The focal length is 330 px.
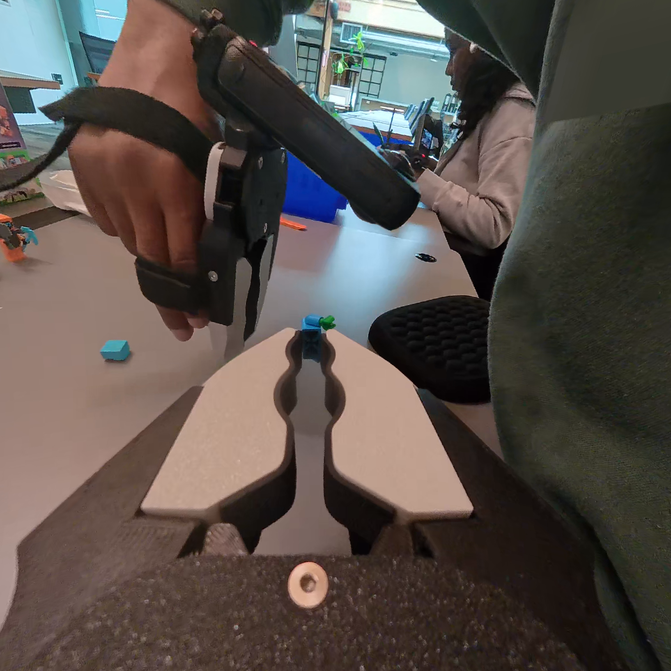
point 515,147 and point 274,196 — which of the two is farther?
point 515,147

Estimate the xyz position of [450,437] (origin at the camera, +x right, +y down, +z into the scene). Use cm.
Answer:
(2.7, 2.5, 8.0)

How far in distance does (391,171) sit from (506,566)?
161 mm

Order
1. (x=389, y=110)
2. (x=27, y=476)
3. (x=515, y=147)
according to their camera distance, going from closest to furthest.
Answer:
(x=27, y=476), (x=515, y=147), (x=389, y=110)

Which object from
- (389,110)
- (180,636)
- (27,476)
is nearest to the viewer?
(180,636)

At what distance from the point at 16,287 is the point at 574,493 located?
0.45 meters

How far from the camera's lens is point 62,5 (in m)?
4.41

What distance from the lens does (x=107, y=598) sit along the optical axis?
42 millimetres

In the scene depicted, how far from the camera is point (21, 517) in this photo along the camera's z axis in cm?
14.5

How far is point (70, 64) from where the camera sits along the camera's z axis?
186.20 inches

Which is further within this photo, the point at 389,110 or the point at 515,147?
the point at 389,110

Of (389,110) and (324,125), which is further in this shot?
(389,110)

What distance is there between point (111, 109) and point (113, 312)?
18.2cm

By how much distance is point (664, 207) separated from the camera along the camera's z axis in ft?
0.46

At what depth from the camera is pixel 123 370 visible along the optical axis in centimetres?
23.5

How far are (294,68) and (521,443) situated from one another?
1200mm

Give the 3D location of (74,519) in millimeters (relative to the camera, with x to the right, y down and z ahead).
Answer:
(-48, 34, 55)

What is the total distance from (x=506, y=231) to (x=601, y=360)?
2.486 ft

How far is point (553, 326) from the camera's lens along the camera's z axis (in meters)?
0.18

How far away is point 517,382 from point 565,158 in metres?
0.12

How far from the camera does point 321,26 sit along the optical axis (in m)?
5.18

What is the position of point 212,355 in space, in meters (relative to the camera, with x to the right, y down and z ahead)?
(-0.103, 0.018, 0.268)

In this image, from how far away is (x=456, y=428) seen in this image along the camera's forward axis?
0.08 metres
